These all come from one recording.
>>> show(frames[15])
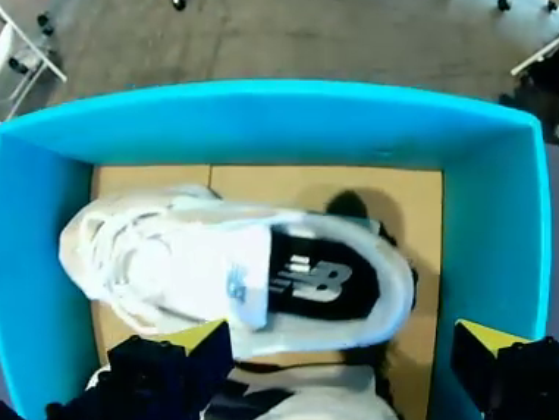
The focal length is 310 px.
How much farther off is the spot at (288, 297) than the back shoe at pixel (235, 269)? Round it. 0.05 m
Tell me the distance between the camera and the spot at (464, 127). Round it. 0.15 m
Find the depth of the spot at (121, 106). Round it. 0.15 m
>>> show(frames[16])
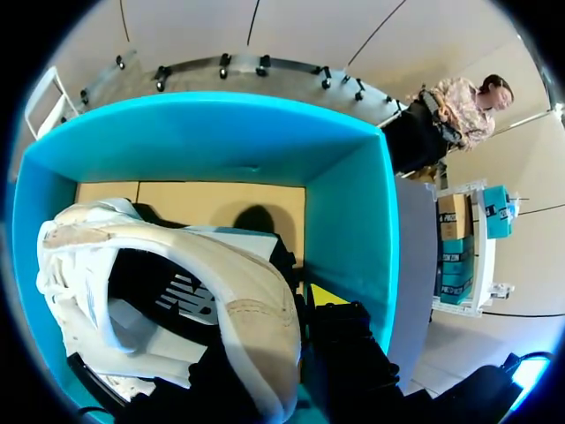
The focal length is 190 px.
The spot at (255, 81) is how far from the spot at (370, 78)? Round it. 1.01 m
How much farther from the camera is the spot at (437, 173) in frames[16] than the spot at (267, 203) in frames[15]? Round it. 1.29 m
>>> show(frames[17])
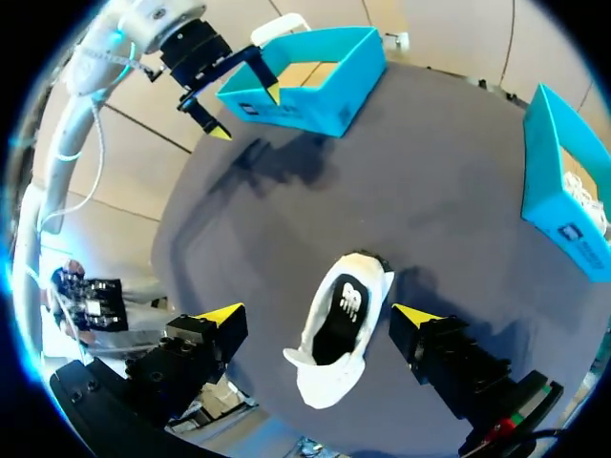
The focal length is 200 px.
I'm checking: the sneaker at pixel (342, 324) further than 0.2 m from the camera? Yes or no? yes
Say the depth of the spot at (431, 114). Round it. 0.33 m
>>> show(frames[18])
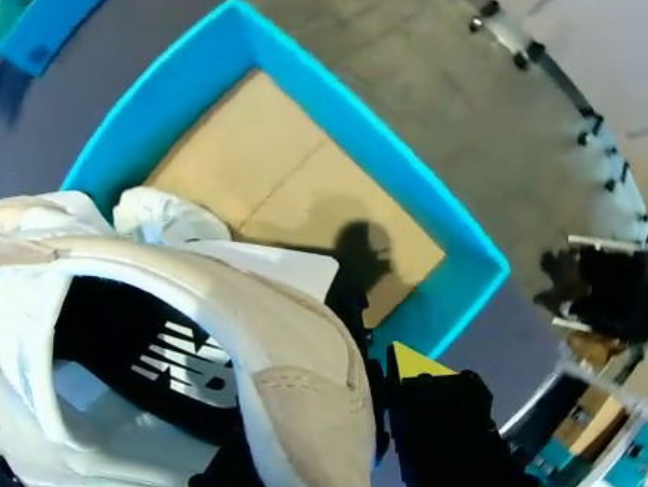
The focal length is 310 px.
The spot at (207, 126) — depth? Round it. 0.36 m
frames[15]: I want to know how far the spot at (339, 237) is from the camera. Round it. 0.17 m
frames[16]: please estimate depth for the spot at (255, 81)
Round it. 1.09 m
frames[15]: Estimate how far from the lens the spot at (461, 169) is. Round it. 0.21 m
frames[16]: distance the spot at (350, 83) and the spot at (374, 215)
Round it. 1.85 m
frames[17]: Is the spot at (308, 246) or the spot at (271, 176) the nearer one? the spot at (308, 246)
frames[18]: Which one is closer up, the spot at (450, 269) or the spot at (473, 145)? the spot at (450, 269)
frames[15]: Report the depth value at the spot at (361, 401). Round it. 0.19 m
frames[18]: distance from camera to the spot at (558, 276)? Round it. 1.20 m
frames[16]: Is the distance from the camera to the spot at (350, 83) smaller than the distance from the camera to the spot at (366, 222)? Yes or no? no
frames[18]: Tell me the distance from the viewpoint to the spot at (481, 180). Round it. 1.17 m
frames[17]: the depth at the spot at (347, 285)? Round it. 0.26 m
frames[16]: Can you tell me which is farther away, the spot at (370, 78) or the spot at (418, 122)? the spot at (370, 78)
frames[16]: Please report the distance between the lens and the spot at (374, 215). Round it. 0.11 m
